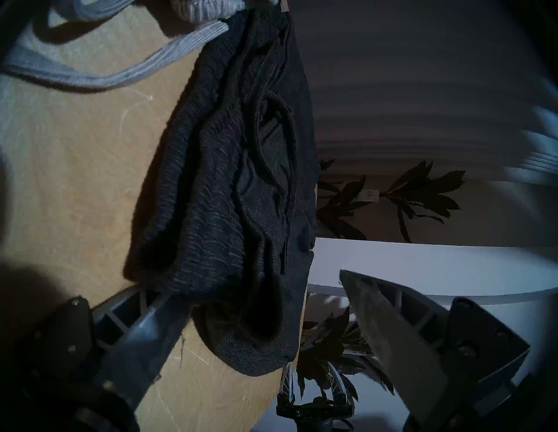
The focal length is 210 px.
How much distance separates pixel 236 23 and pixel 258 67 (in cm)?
3.5

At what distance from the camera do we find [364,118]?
1.045 meters

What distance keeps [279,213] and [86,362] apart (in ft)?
0.681

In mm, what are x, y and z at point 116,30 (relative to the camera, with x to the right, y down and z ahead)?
(-60, -71, 61)

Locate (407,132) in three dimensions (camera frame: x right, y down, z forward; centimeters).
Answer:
(72.9, -44.7, 107.4)

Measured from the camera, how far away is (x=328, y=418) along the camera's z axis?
0.320 m

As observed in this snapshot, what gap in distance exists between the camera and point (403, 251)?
32.53 inches

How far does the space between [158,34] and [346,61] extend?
3.188ft

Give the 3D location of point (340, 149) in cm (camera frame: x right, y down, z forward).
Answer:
(41.0, -40.2, 128.6)

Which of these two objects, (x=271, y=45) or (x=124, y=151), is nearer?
(x=124, y=151)

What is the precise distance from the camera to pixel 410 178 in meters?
1.166

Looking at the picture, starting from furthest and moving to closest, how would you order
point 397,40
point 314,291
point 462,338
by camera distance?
point 314,291 → point 397,40 → point 462,338

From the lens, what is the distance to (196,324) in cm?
12.7

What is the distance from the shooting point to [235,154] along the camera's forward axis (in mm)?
121

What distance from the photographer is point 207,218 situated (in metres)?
0.095

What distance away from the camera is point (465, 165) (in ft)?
3.878

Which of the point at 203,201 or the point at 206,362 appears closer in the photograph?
the point at 203,201

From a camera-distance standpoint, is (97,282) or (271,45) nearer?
(97,282)

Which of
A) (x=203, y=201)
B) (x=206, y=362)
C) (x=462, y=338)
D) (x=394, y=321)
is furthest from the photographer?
(x=206, y=362)

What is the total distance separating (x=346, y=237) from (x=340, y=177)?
1.586 ft

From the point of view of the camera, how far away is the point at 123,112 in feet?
0.242

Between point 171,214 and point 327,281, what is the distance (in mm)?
865

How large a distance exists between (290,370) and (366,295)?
43.6 cm
